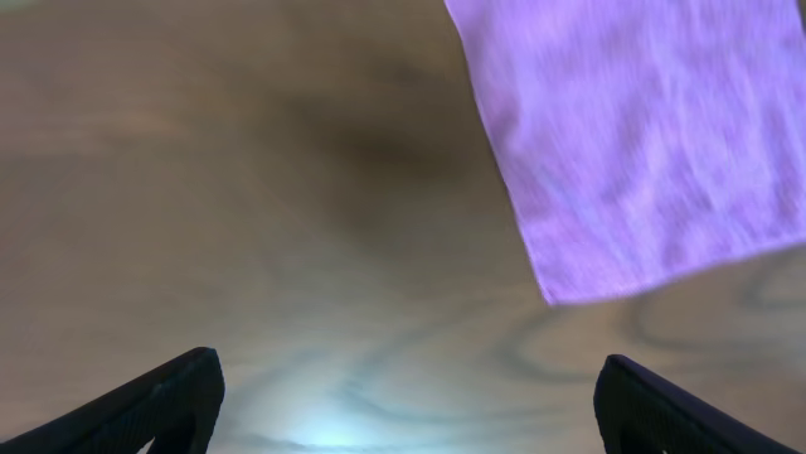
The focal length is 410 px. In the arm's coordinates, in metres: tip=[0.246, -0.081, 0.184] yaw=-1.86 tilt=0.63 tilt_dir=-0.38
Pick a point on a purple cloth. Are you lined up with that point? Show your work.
Purple cloth: at (642, 92)
Where the gripper would land, going straight down: (384, 322)
Error right in the image ≈ 0.198 m
Error up in the image ≈ 0.178 m
Image right, in the arm's axes = (cos(yaw), sin(yaw)) = (cos(-1.86), sin(-1.86)) = (-0.285, -0.958)
Image up, in the arm's axes = (-sin(yaw), cos(yaw)) = (0.958, -0.285)
Move = error right · image right + error up · image up = 0.198 · (-0.285, -0.958) + 0.178 · (0.958, -0.285) = (0.114, -0.240) m
Goal = tip + move = (0.246, -0.081) + (0.114, -0.240) = (0.360, -0.321) m
Distance to move = √(0.114² + (-0.240)²) = 0.266 m
Lined up (within 0.02 m)? 0.266 ≥ 0.02, so no
